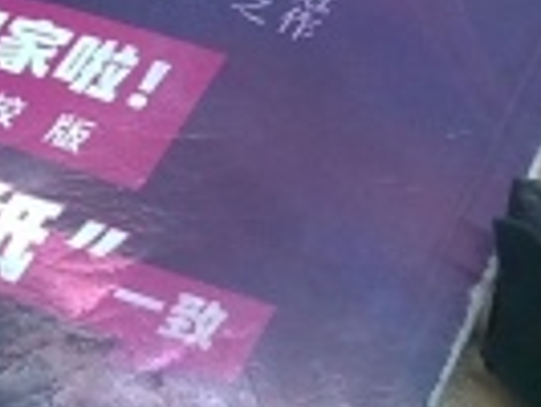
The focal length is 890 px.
Q: Figure out whether the surface at (209, 400) or the surface at (136, 42) is nearer the camera.
Options: the surface at (136, 42) | the surface at (209, 400)
A: the surface at (209, 400)
Q: Please tell me the depth of the surface at (445, 99) as seen from the camera.
Options: 0.118 meters | 0.063 meters | 0.034 meters | 0.222 meters
A: 0.118 meters
Q: Tell me if the surface at (246, 99) is beyond 0.2 meters from the camera.
Options: No | Yes
A: No
Q: what depth is the surface at (111, 352) at
Options: 0.098 meters | 0.209 meters | 0.046 meters | 0.022 meters
A: 0.098 meters
Q: What depth does the camera see the surface at (368, 103) at?
Options: 0.170 meters | 0.117 meters
A: 0.117 meters
